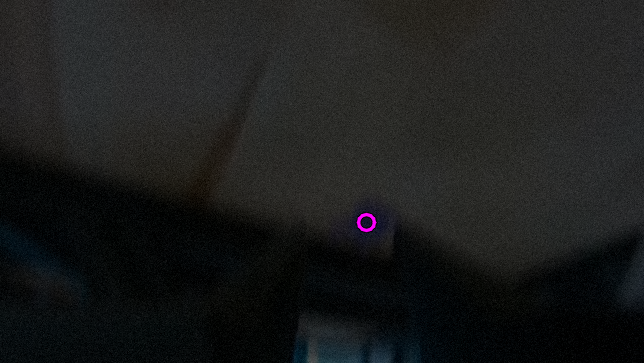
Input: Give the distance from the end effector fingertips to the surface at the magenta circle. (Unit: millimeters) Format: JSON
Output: {"result_mm": 45}
